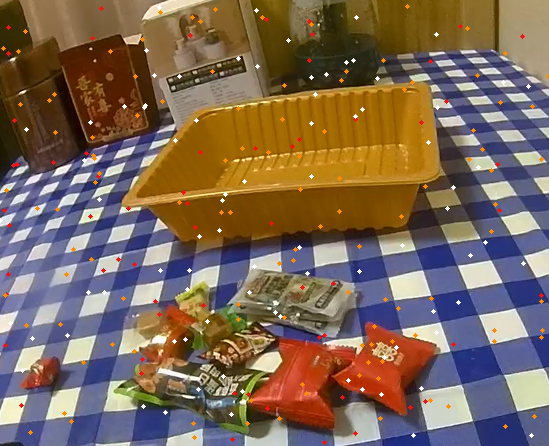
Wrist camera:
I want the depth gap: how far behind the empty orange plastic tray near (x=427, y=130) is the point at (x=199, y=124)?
roughly 15.3 centimeters
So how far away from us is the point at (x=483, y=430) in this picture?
roughly 25.2 centimeters
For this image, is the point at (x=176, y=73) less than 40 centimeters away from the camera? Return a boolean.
false
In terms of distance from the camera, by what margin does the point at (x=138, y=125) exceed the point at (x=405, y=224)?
roughly 33.0 centimeters
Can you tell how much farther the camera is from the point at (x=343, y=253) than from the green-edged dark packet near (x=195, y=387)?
roughly 10.7 centimeters
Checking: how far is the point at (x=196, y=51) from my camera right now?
roughly 66.6 centimeters
